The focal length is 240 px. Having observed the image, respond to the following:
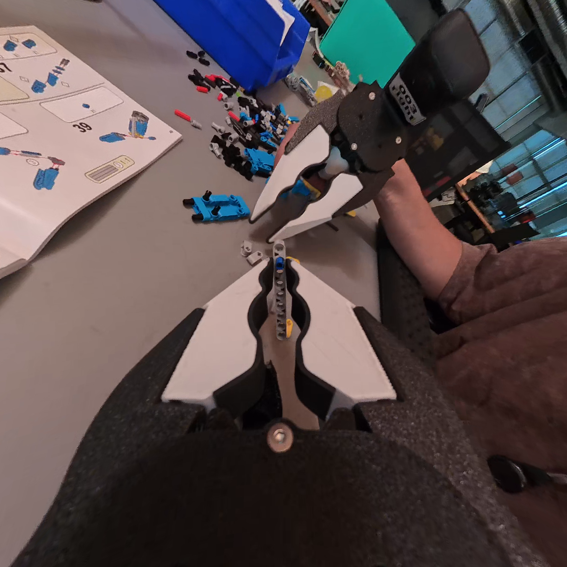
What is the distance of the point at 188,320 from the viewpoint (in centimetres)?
8.8

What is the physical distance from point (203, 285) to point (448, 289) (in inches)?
14.06

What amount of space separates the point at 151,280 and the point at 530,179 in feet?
23.346

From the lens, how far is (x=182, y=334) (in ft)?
0.270

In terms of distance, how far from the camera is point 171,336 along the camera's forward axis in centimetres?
8.2

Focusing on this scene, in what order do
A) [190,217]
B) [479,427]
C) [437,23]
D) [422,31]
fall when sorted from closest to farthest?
[437,23], [190,217], [479,427], [422,31]

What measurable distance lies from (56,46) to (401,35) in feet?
4.229

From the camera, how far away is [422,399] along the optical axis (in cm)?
6.3

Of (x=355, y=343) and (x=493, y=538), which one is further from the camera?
(x=355, y=343)

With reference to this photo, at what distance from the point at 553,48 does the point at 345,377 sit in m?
6.725

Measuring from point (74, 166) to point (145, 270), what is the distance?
79mm

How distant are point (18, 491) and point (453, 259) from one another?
1.481ft

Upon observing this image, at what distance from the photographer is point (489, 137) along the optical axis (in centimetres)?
109.5

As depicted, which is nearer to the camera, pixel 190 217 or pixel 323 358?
pixel 323 358

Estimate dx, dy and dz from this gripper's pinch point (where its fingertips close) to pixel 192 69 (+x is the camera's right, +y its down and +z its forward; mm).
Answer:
(-123, -272, 166)

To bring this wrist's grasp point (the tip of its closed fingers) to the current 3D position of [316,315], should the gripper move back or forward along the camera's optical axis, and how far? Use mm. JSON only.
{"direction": "back", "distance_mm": 61}

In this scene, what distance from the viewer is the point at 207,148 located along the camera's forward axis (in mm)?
262

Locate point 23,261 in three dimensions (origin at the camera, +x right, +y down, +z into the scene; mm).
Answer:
(-133, -11, 122)

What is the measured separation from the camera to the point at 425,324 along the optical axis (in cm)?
34.1

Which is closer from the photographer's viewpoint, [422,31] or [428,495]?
[428,495]

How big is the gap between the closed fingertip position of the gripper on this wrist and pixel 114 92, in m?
0.227

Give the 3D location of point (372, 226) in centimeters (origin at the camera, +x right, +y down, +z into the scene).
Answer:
(17.0, -10.9, 45.4)

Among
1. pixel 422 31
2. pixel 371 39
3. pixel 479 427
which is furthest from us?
pixel 422 31

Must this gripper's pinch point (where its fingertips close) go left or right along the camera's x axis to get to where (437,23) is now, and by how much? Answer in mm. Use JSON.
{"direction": "right", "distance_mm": 85}

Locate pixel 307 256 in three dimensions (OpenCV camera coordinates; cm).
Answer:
(2.9, -3.3, 28.5)

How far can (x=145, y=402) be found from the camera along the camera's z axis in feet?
0.203

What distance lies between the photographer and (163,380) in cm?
6.7
